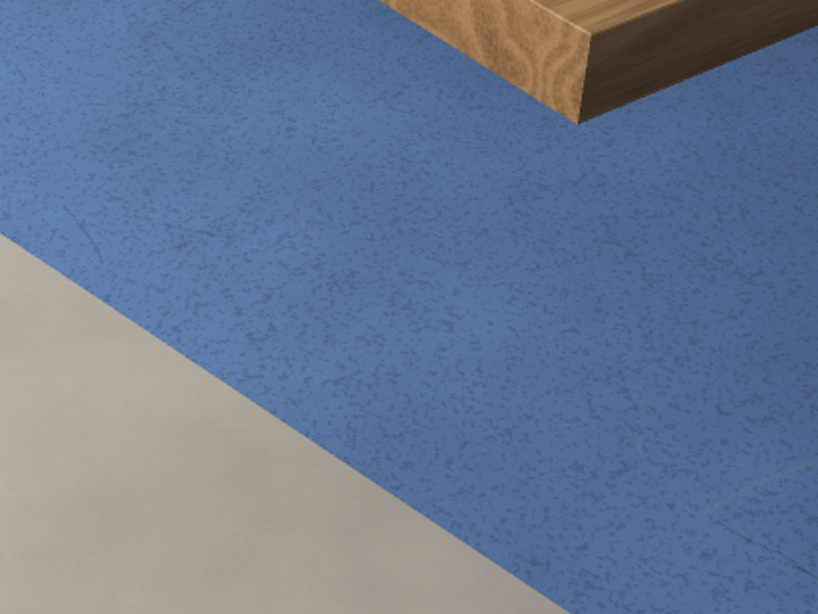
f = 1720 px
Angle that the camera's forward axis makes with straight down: 52°
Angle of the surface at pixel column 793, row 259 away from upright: 90°
